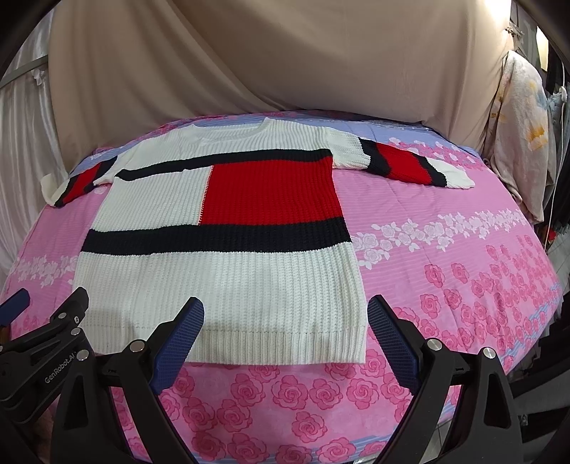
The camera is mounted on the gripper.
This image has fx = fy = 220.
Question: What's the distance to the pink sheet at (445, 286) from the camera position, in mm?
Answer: Looks like 246 mm.

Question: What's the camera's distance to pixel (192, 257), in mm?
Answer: Approximately 259 mm.

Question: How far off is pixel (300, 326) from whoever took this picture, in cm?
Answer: Around 21.2 cm.

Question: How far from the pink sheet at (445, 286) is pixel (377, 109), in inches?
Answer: 22.8 in or so.

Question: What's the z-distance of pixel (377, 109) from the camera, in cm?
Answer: Pixel (377, 109) sits about 56.5 cm away.

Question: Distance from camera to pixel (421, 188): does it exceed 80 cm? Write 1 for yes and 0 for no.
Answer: 0

